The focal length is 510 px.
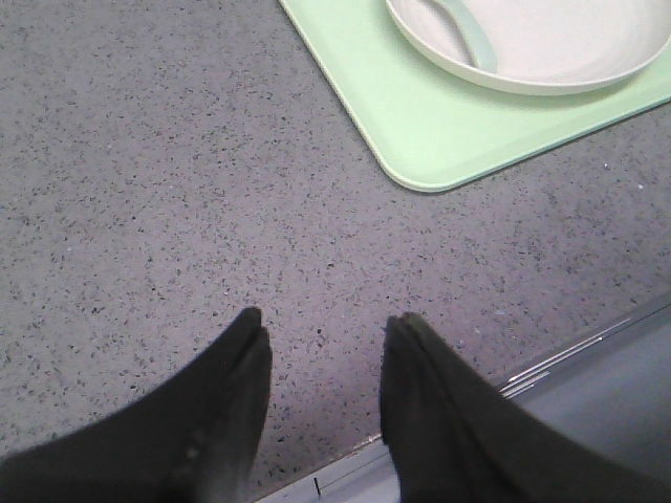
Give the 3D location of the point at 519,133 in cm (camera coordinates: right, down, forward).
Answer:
(12.5, -6.5, 35.4)

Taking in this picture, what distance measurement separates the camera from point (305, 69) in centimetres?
38.6

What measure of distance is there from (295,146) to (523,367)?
19.7 centimetres

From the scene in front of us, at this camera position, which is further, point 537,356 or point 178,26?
point 178,26

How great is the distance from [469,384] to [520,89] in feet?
1.004

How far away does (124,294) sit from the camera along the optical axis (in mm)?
297

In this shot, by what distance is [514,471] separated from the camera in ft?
0.211

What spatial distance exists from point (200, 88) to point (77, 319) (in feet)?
0.596

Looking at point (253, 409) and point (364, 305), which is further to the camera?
point (364, 305)

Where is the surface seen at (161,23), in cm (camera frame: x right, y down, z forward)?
(-13.8, -16.2, 41.1)

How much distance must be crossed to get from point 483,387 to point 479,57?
12.92 inches

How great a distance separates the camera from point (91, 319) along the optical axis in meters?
0.290

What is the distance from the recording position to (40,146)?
350 millimetres

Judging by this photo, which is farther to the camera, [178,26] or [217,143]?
[178,26]

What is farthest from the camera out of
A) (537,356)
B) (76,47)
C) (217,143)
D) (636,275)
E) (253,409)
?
(76,47)

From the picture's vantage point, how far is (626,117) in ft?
1.193

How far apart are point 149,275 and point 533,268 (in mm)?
226

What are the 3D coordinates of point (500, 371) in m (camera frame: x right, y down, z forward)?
(0.087, 0.076, 0.275)

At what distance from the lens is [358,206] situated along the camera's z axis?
0.326 metres

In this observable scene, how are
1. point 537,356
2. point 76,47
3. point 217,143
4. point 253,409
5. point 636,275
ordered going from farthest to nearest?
1. point 76,47
2. point 217,143
3. point 636,275
4. point 537,356
5. point 253,409

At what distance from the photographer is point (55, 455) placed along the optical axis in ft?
0.209

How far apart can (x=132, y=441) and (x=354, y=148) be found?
0.973 feet

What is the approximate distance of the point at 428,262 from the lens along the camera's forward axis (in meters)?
0.307
